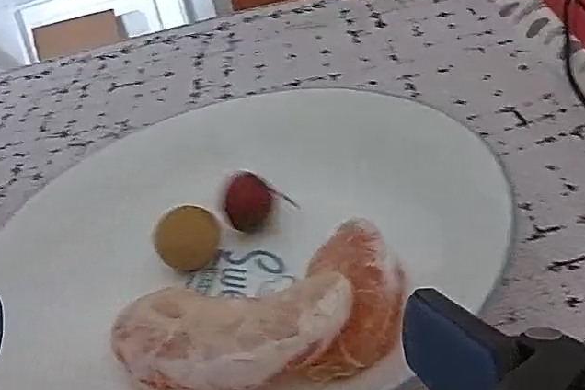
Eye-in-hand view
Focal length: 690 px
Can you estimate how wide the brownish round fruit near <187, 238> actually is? 2.7 centimetres
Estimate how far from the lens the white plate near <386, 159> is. 28.0 centimetres
